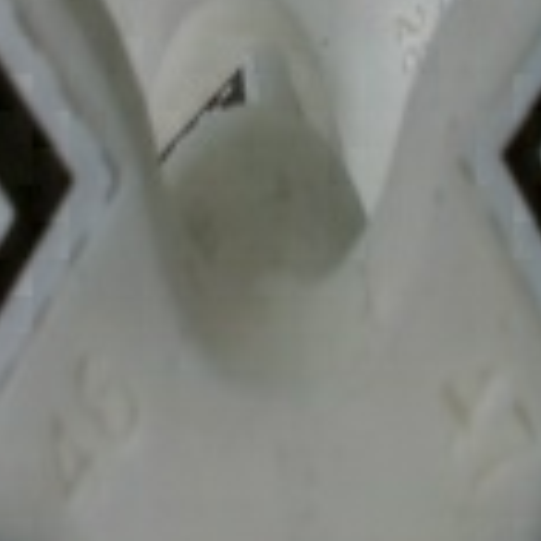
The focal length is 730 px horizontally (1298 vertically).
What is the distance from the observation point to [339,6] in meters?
0.14

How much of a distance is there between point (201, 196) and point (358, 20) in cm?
6.1

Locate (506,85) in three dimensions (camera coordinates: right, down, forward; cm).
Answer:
(1.7, -0.7, 5.2)

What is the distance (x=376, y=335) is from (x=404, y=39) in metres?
0.09

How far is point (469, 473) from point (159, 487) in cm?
2.4

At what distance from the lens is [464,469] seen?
0.06 metres

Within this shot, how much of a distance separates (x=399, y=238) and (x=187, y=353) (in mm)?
17

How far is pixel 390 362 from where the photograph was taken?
0.185 feet

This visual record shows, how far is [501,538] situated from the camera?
6.0 centimetres

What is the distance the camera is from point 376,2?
0.463 ft

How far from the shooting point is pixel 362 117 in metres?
0.14

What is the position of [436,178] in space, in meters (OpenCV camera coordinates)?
(0.012, -0.004, 0.054)

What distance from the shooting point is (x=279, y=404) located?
5.6 centimetres

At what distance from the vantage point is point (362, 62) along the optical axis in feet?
0.47

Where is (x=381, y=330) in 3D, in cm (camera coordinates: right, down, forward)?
(0.8, 0.3, 5.6)

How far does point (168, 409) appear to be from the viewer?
0.06m
